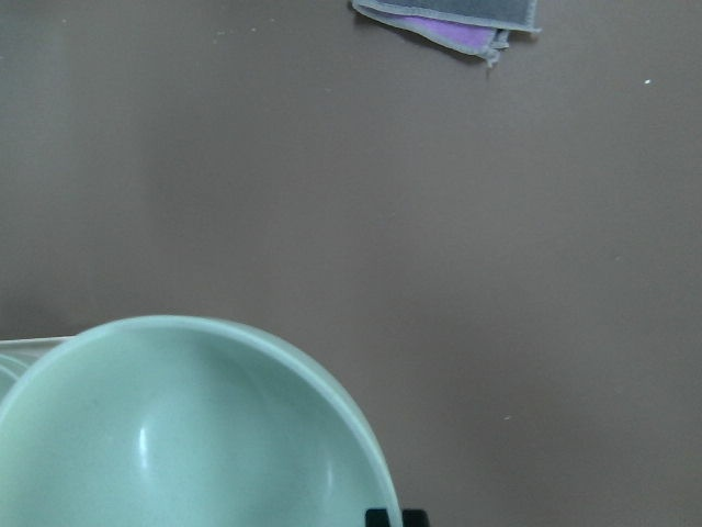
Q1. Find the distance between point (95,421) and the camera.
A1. ~199 mm

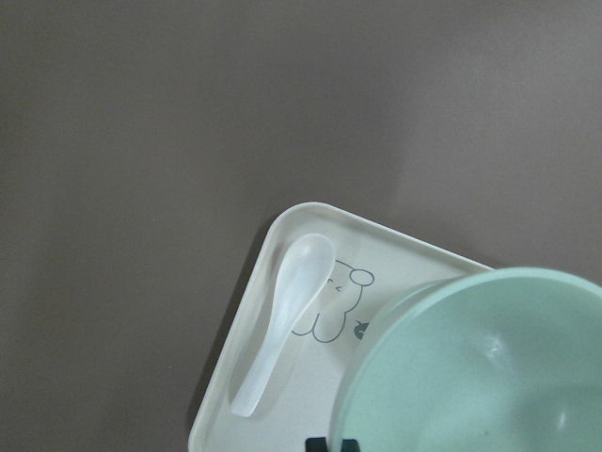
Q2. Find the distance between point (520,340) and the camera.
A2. ~196 mm

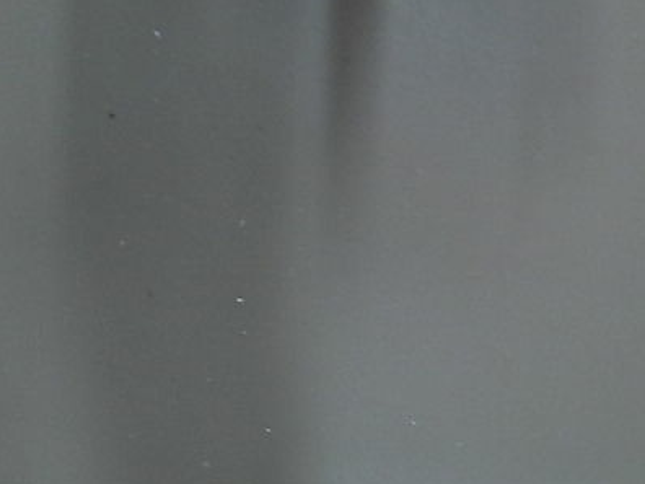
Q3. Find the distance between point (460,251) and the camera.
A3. ~354 mm

